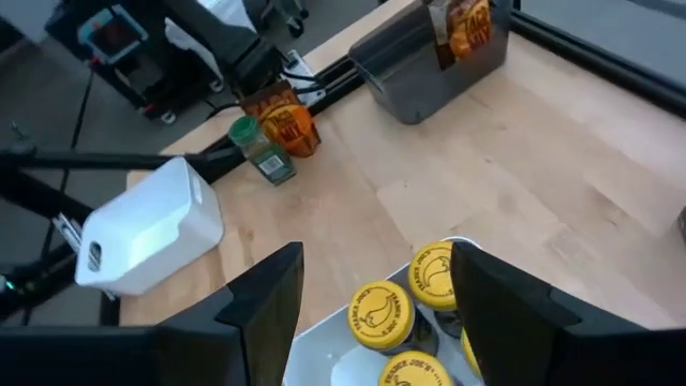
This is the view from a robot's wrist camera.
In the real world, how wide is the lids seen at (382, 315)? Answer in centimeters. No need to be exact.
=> Approximately 5 cm.
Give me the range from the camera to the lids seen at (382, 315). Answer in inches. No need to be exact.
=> Approximately 10 in.
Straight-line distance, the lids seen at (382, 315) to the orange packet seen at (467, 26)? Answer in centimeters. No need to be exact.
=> Close to 37 cm.
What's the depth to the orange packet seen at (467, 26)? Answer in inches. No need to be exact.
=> Maybe 17 in.
